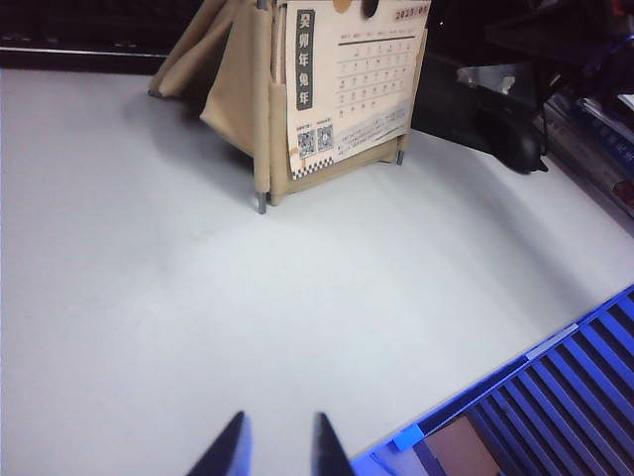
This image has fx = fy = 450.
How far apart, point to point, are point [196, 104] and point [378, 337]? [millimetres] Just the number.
240
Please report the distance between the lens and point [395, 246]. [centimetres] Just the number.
34.9
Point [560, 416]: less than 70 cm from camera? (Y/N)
N
